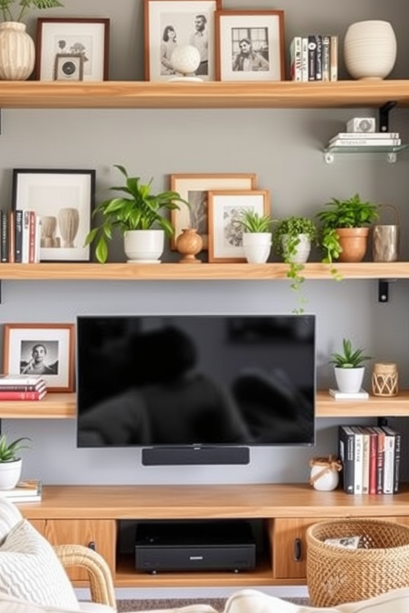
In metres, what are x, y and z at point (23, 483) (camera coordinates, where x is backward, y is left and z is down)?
(-3.97, 0.74, 0.72)

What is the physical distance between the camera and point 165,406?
3975 mm

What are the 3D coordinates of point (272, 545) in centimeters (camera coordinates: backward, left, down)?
(-388, -27, 95)

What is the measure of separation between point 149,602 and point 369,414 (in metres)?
1.18

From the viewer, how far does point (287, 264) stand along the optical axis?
3878 millimetres

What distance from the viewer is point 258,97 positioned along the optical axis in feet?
12.8

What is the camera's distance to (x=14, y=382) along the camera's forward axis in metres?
3.90

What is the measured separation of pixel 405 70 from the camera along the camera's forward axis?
13.7 feet

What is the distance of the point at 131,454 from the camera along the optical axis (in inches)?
165

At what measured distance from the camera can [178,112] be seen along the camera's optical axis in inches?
163

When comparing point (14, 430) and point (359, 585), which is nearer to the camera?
point (359, 585)

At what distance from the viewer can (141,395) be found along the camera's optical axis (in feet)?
13.0

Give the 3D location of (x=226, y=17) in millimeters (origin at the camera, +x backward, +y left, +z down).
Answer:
(-4089, -91, -1196)

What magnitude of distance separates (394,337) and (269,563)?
1092mm

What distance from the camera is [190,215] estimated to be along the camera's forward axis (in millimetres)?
4140

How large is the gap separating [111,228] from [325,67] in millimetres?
1081

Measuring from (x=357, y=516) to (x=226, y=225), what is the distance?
129 centimetres

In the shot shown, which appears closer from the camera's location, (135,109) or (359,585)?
(359,585)

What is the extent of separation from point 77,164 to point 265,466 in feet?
4.97

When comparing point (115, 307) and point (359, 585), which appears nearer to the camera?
point (359, 585)

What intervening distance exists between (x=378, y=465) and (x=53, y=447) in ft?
4.49
